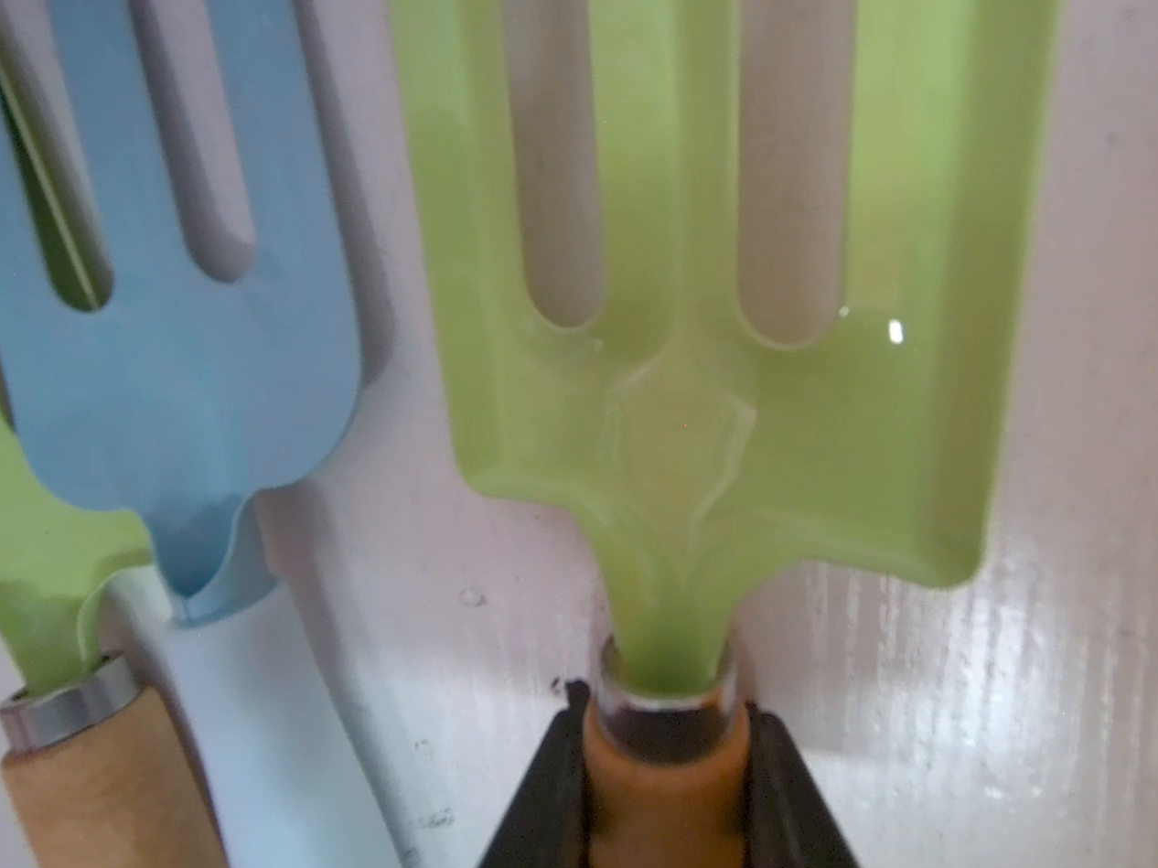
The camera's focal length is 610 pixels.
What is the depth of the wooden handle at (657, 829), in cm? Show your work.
Actual size ≈ 1.9 cm
Edges: (591, 829), (744, 829)
Apparent size = 744 - 591 = 153 px
Distance from the camera = focal length * actual size / apparent size = 610 * 1.9 / 153 = 7.6 cm
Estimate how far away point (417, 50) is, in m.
0.08
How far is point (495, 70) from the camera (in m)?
0.08
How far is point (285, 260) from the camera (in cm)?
8.9
